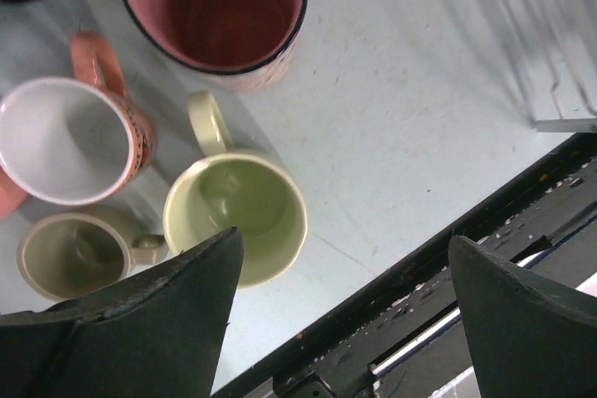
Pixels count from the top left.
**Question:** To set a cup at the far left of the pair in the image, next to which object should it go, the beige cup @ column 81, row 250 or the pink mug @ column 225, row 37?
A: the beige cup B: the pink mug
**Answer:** A

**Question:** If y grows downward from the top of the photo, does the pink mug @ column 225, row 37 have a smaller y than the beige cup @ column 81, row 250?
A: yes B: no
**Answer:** A

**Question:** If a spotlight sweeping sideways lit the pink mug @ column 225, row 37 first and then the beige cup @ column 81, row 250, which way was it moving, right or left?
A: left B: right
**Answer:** A

